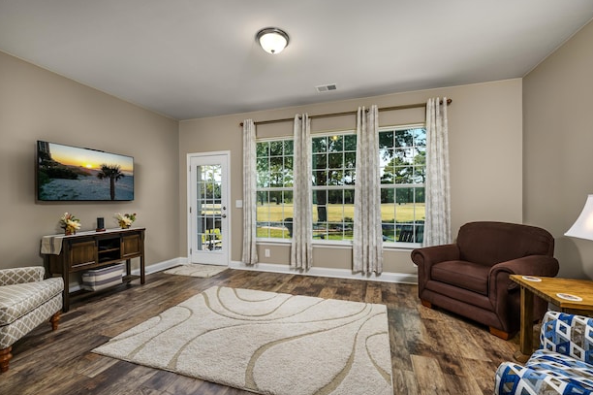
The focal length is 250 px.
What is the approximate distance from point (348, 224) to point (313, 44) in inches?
104

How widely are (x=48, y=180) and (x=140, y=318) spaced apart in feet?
6.62

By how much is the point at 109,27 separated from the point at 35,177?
2.00 metres

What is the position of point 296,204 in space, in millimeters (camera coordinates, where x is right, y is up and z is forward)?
(-6, -117, 4221)

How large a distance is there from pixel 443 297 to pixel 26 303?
150 inches

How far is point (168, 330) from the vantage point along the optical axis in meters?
2.36

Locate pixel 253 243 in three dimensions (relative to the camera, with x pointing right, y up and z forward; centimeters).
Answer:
(-77, -82, 450)

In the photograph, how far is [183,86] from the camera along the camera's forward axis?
3.64 metres

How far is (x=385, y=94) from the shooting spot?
3947 mm

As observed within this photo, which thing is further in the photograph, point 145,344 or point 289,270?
point 289,270

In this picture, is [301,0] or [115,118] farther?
[115,118]

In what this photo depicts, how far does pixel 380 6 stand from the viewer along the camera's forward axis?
2.15m

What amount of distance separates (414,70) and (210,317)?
376 cm

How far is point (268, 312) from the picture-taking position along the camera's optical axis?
9.02ft

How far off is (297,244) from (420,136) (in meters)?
2.55

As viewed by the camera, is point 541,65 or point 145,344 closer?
point 145,344

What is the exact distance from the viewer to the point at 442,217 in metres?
3.55

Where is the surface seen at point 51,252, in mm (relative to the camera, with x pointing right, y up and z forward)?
(-2807, -636, 2900)

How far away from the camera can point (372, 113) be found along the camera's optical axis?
154 inches

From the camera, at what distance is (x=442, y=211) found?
356 centimetres

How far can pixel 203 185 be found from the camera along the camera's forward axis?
5.02 m

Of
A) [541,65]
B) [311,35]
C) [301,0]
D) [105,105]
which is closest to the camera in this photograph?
[301,0]

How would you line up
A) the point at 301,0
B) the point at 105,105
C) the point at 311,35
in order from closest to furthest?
1. the point at 301,0
2. the point at 311,35
3. the point at 105,105
